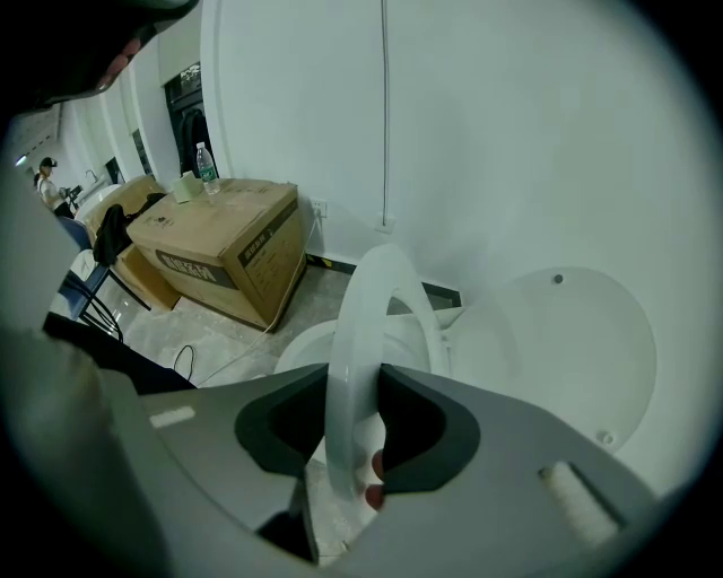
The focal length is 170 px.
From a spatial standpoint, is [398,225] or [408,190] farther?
[398,225]

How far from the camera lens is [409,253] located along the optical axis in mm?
880

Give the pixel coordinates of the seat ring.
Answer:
(367,321)

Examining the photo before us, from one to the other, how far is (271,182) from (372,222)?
49.3 centimetres

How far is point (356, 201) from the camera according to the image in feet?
2.383

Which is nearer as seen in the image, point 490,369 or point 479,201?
point 490,369

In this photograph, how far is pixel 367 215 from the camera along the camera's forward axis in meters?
0.765

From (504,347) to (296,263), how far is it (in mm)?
859

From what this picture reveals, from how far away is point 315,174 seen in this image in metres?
0.657

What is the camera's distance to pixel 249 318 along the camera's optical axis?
2.272 ft

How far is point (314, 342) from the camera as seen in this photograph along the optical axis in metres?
0.399

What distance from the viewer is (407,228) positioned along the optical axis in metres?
0.777

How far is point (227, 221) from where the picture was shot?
0.429 metres

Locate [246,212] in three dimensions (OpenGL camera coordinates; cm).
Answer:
(-37.2, 23.3, -46.4)

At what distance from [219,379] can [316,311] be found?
596 mm

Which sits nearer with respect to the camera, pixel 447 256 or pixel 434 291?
pixel 447 256

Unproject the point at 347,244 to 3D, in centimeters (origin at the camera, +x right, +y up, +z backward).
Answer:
(-8.4, 22.5, -92.2)

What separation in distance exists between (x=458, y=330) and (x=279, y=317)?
80.9 centimetres

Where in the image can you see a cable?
[385,113]
